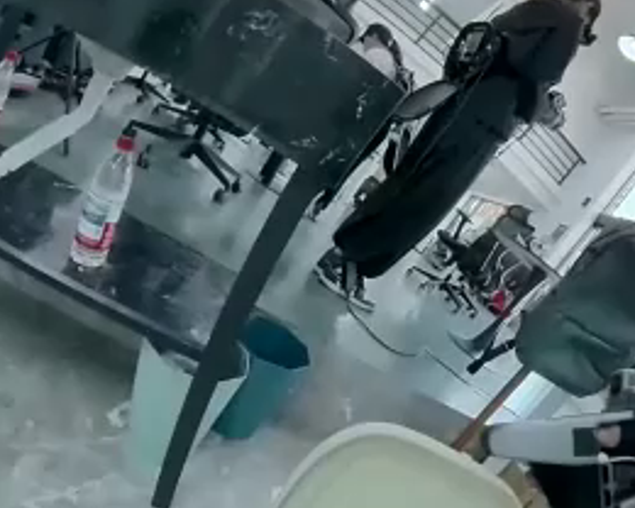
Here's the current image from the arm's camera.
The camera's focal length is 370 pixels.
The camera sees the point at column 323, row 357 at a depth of 108.7 cm.
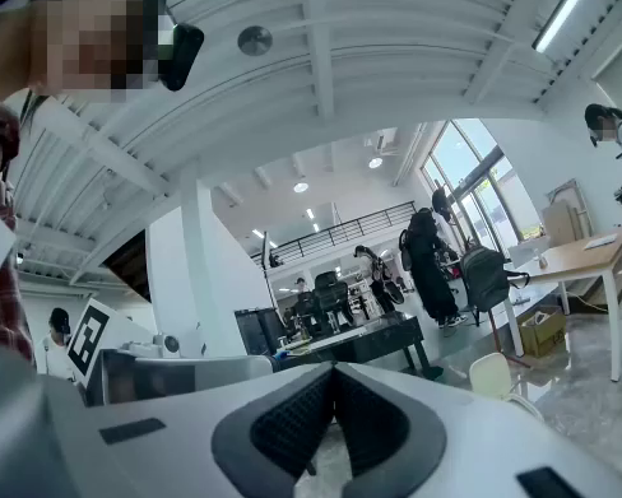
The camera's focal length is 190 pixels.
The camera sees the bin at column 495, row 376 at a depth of 50.9 cm.
